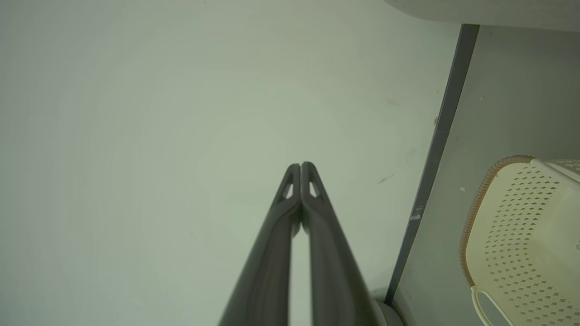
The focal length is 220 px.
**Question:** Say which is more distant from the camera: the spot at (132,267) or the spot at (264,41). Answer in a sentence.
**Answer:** In terms of distance to the camera, between the spot at (132,267) and the spot at (264,41) the larger belongs to the spot at (132,267).

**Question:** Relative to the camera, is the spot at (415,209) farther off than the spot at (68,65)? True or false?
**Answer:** true

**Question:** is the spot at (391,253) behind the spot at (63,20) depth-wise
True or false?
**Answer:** true

